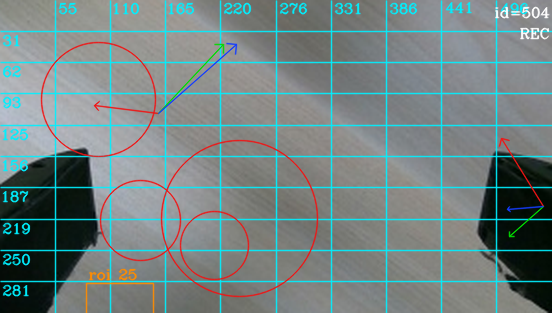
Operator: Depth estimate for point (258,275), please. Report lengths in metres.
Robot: 0.175 meters
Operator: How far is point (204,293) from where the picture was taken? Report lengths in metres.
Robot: 0.174 meters
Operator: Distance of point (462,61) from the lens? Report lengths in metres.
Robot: 0.173 meters
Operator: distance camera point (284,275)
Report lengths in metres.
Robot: 0.175 meters
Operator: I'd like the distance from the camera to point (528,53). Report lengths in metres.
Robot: 0.175 meters
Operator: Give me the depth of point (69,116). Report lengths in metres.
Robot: 0.163 meters
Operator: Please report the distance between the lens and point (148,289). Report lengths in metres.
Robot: 0.172 meters
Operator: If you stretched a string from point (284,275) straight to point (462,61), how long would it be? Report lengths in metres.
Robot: 0.119 meters
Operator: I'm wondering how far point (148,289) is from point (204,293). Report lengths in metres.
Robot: 0.025 meters
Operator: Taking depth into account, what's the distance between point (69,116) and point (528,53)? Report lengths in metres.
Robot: 0.197 meters
